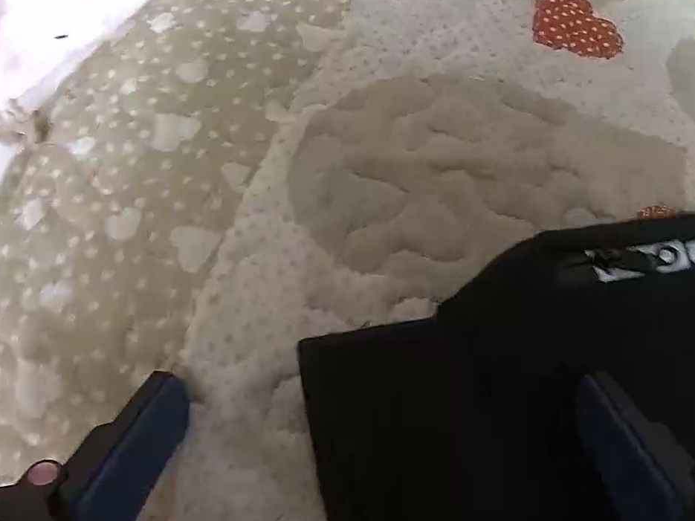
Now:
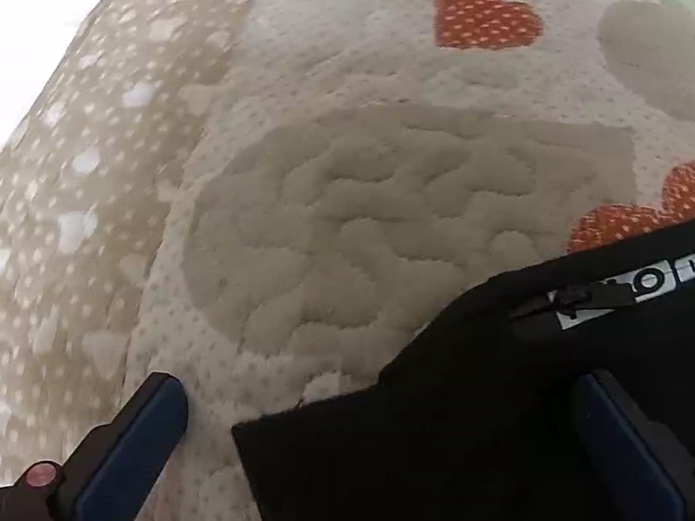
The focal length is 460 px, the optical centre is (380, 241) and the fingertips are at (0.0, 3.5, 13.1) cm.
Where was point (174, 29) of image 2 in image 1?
out of view
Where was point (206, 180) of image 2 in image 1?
[317, 109]
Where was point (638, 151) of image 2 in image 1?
[689, 168]
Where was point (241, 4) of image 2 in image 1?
out of view
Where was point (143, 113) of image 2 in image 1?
[258, 39]
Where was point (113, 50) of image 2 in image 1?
out of view
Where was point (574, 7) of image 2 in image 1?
[650, 35]
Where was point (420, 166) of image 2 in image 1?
[510, 138]
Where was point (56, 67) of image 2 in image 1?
out of view
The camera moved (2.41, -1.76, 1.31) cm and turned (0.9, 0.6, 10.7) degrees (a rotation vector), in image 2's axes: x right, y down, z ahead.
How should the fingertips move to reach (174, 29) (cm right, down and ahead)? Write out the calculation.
In image 1: out of view, so can't triangulate
Depth ≈ 16.5 cm
Right of the camera ≈ -8.7 cm
Down from the camera ≈ -9.0 cm
Offset = (right, down, depth) − fingertips = (-8.7, -9.0, 16.5) − (0.0, 3.5, 13.1) = (-8.7, -12.5, 3.4) cm
Between the fingers? no
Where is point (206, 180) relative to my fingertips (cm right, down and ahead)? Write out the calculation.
In image 1: (317, 109)
Lens distortion: too large to triangulate
Depth ≈ 13.6 cm
Right of the camera ≈ -5.5 cm
Down from the camera ≈ -1.9 cm
Offset = (right, down, depth) − fingertips = (-5.5, -1.9, 13.6) − (0.0, 3.5, 13.1) = (-5.5, -5.4, 0.5) cm
Between the fingers? no
